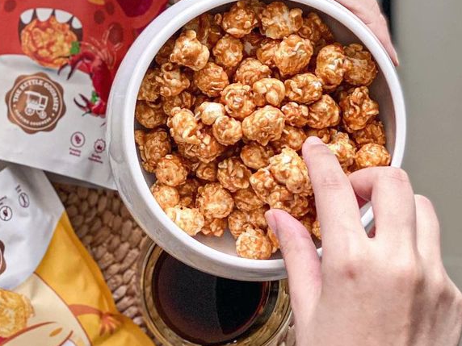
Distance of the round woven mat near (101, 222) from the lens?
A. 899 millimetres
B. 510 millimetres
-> A. 899 millimetres
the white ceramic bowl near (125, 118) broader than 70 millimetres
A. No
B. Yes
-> B. Yes
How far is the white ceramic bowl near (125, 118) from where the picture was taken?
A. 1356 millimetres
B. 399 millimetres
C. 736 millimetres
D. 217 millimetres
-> C. 736 millimetres
